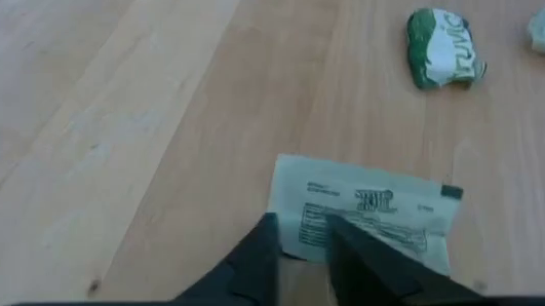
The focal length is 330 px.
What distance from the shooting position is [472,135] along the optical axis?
0.127m

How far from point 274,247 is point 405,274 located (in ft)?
0.104

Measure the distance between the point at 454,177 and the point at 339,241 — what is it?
0.060 meters

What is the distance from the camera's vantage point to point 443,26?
0.138m

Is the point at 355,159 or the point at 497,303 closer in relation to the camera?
the point at 497,303

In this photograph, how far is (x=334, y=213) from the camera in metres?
0.109

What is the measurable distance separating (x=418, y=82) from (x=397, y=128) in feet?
0.077

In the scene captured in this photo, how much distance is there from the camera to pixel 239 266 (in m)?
0.070

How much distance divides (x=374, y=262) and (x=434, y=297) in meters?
0.016

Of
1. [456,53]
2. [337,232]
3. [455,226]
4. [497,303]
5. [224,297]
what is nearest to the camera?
[497,303]

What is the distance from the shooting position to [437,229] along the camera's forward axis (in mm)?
106

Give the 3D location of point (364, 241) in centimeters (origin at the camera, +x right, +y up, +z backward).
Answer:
(2.3, -2.2, -8.3)

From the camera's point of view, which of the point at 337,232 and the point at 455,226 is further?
the point at 455,226

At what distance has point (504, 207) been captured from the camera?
11.6 cm

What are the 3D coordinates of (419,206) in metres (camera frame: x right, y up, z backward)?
(0.047, -0.017, -0.106)

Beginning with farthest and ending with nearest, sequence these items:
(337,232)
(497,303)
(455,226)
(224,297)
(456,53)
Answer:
1. (456,53)
2. (455,226)
3. (337,232)
4. (224,297)
5. (497,303)

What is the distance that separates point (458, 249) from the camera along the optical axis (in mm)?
109

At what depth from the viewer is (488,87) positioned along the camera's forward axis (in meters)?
0.137

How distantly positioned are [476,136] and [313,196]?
0.227 feet

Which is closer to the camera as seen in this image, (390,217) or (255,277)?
(255,277)

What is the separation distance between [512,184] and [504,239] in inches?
0.87

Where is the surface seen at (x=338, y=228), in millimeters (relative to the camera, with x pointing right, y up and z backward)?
(18, -21, -93)

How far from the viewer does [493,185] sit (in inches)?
4.71
